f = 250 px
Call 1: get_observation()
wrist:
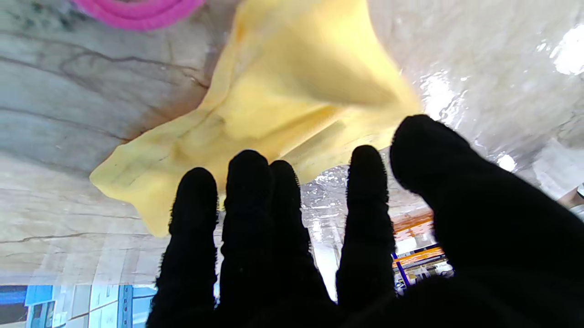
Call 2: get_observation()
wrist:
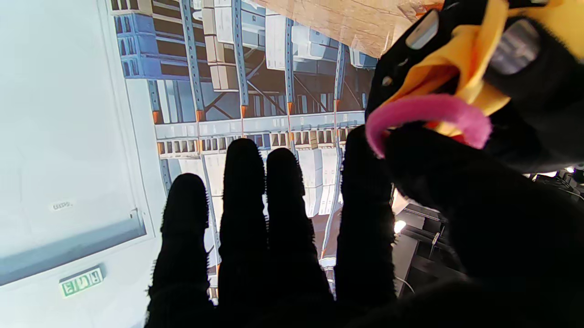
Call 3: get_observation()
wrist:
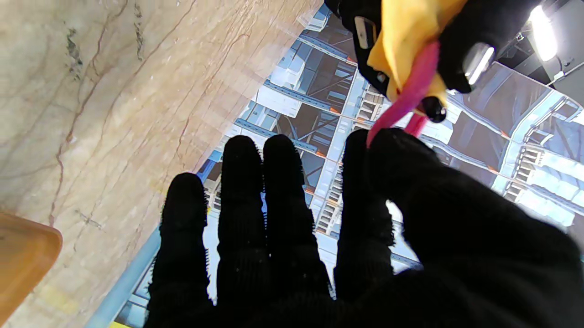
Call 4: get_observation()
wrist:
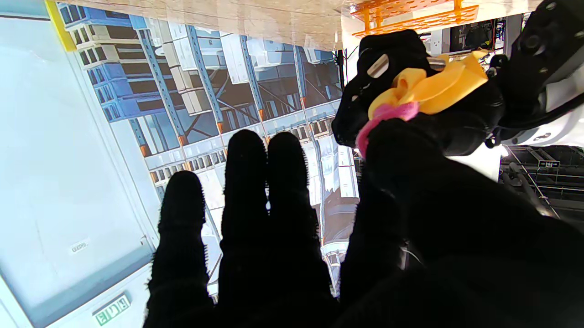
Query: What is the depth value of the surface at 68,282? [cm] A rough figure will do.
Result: 34 centimetres
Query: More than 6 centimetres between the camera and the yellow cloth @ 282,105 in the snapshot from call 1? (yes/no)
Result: yes
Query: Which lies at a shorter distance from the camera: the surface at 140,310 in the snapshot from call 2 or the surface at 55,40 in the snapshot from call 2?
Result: the surface at 55,40 in the snapshot from call 2
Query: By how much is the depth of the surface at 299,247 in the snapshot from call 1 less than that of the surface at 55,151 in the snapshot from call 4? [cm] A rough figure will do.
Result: 23 centimetres
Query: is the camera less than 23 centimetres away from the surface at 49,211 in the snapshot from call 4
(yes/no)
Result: no
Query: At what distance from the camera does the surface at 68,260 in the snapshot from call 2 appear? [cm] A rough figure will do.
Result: 32 centimetres
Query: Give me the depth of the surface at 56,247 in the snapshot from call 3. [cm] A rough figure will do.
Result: 20 centimetres
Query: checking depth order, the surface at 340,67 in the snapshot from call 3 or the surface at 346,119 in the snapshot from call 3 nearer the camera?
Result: the surface at 346,119 in the snapshot from call 3
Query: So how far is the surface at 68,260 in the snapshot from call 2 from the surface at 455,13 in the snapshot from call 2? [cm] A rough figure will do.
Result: 48 centimetres
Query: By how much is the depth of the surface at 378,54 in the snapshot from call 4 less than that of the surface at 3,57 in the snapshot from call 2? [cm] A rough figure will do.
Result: 8 centimetres
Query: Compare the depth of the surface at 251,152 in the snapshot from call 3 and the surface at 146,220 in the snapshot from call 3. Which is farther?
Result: the surface at 146,220 in the snapshot from call 3
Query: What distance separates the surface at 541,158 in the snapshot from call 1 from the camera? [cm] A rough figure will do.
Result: 26 centimetres
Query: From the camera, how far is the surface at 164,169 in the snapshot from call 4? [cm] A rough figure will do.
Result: 45 centimetres
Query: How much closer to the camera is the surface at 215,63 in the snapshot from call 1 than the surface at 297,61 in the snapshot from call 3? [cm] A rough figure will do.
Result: 63 centimetres
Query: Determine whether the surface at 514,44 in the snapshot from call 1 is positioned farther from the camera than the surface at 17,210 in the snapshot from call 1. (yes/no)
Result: no
